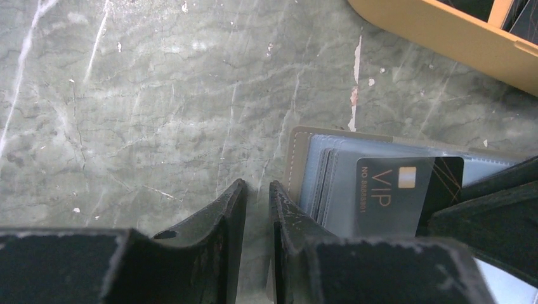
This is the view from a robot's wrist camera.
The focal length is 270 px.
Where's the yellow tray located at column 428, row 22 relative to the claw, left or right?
Right
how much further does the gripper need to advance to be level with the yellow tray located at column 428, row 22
4.0 centimetres
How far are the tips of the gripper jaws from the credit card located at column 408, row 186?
8.1 centimetres
